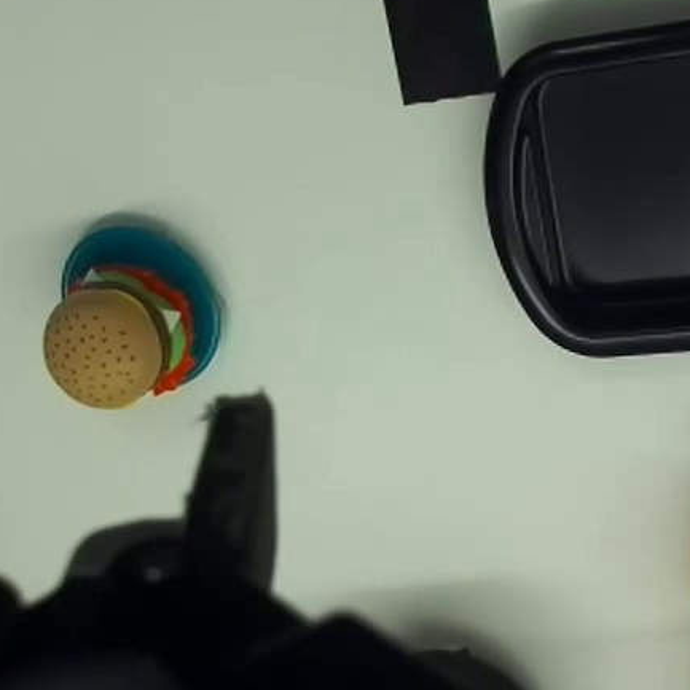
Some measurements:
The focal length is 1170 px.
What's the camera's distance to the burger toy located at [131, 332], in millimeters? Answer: Close to 621 millimeters.
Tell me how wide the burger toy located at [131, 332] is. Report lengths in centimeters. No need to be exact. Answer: It measures about 9 centimeters.
